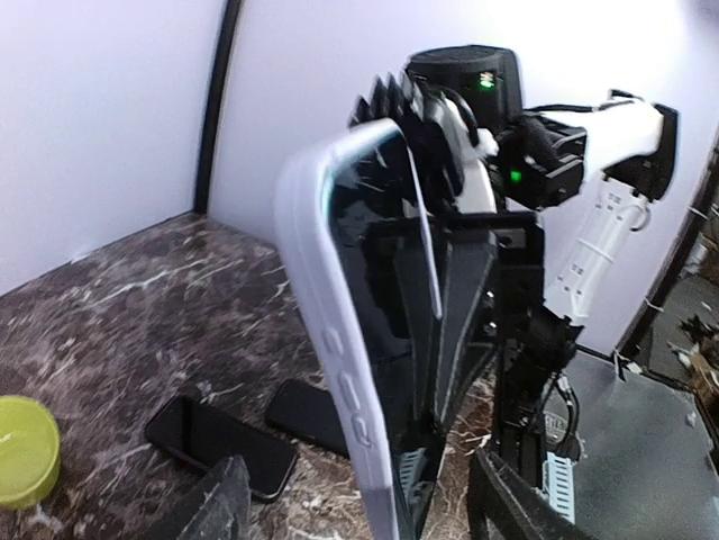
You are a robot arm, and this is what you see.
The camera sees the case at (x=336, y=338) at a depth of eight centimetres.
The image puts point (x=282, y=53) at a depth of seventy centimetres.
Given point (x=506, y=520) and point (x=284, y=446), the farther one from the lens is point (x=284, y=446).
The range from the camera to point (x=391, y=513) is ten centimetres.
